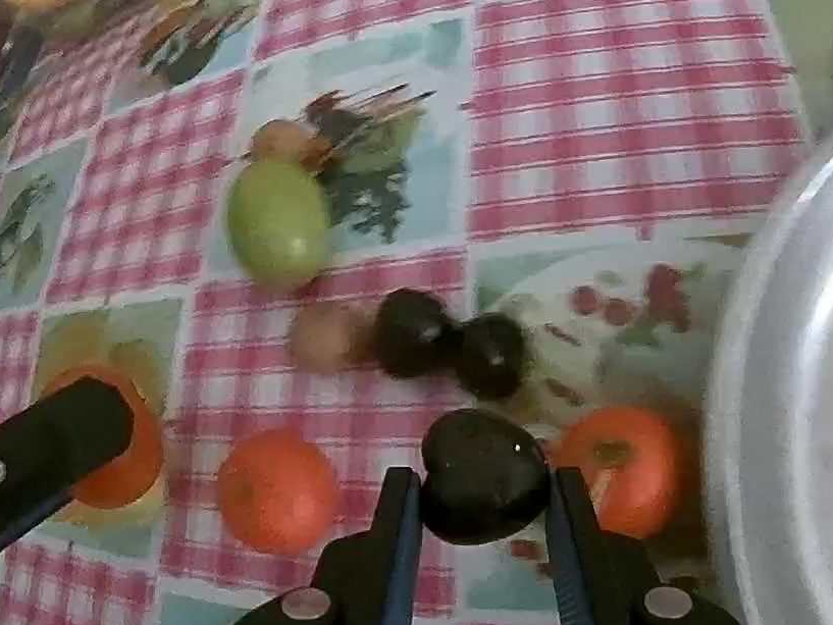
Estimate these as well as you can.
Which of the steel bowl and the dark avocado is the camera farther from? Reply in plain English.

The steel bowl is deeper.

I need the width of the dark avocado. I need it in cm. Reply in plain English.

Maybe 2.4 centimeters.

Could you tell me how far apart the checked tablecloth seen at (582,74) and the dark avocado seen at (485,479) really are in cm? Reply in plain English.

My estimate is 17.2 centimeters.

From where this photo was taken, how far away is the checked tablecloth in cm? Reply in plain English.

22.6 centimeters.

